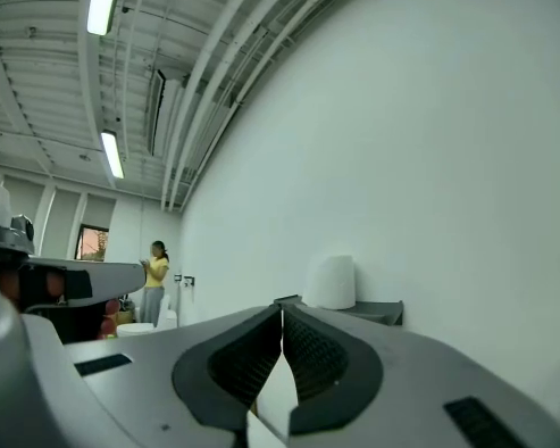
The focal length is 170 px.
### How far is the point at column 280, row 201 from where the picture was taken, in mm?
715 mm

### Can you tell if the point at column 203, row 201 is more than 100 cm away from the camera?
yes

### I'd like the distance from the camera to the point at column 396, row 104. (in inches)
13.8 in

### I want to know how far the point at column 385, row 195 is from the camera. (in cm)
36.4 cm

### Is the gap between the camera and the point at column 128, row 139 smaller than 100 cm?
no

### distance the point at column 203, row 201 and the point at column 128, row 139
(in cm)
185.5 cm

